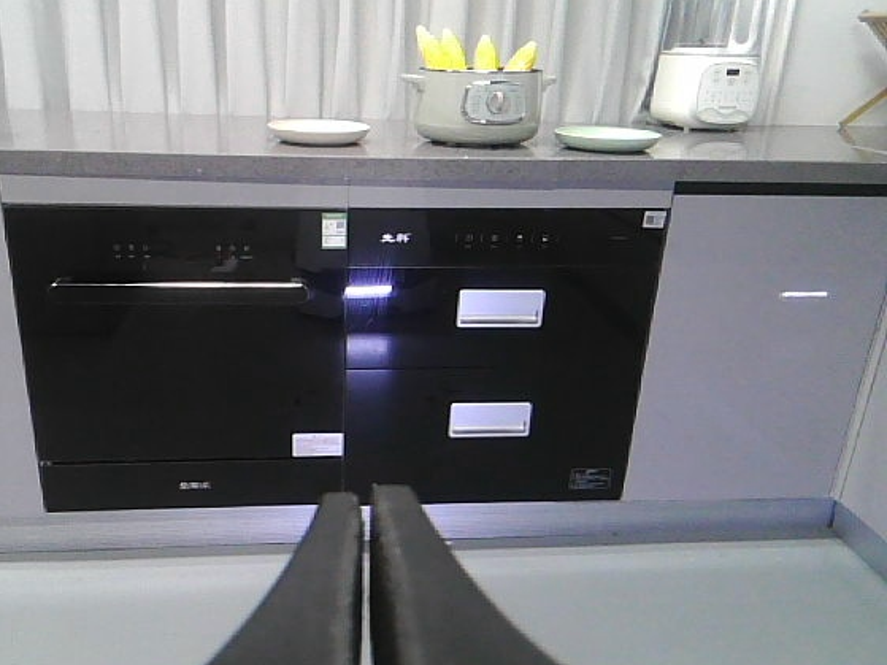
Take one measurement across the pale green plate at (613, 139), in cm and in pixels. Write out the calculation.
Physical span ≈ 17.7 cm
Edges: (555, 137), (657, 141)
Apparent span = √((657 - 555)² + (141 - 137)²) = 102 px
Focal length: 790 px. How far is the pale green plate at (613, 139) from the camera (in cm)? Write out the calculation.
Depth = focal length × physical span / apparent span = 790 × 17.7 / 102 = 137.1 cm
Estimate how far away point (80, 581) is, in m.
1.534
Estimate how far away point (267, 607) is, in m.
0.083
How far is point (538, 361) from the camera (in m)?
1.526
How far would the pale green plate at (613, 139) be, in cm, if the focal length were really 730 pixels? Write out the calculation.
Depth = focal length × physical span / apparent span = 730 × 17.7 / 102 = 126.7 cm
